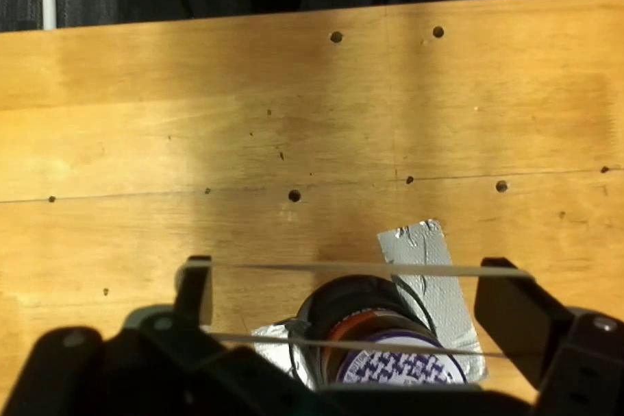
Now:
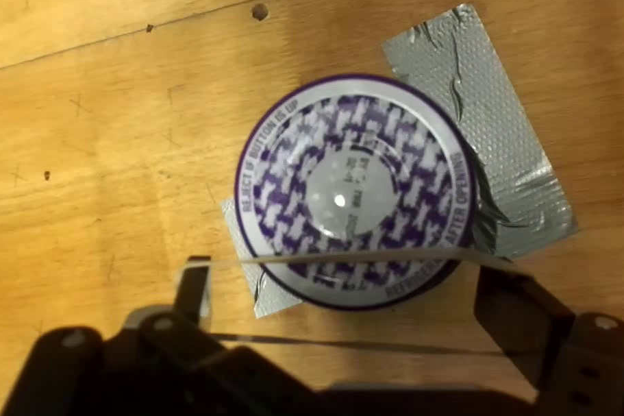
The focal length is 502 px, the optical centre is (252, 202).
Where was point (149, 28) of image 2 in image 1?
[207, 191]
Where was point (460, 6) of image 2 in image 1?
[430, 220]
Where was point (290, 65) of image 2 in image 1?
[312, 238]
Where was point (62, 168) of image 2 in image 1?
[120, 288]
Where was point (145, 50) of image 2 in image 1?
[202, 206]
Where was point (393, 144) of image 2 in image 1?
[428, 376]
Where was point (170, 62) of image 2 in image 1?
[221, 219]
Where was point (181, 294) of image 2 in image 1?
on the gripper
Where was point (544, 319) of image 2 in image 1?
on the gripper
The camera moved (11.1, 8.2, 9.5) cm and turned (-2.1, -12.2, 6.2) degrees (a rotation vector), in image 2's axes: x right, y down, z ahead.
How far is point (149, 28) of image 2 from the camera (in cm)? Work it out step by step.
Match in image 1: (207, 191)
Lens distortion: small
With the camera's turn undone = (207, 191) rotated by (2.1, 12.2, -6.2) degrees = (312, 172)
Disparity in x = 312 - 149 = 163 px
Pixels from centre = 312 - 252 = 60 px
Depth = (focal length * move right - pixels from centre * move ahead) / disparity = (502 * 11.1 - 60 * 9.5) / 163 = (5572.2 - 570) / 163 = 5002.2 / 163 = 30.7 cm
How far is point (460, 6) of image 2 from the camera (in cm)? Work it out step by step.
Match in image 1: (430, 220)
Lens distortion: small
With the camera's turn undone = (430, 220) rotated by (2.1, 12.2, -6.2) degrees = (562, 175)
Disparity in y = 175 - 6 = 169 px
Pixels from centre = 175 - 202 = -27 px
Depth = (focal length * move down - pixels from centre * move ahead) / disparity = (502 * 8.2 - (-27) * 9.5) / 169 = (4116.4 - (-256.5)) / 169 = 4372.9 / 169 = 25.9 cm
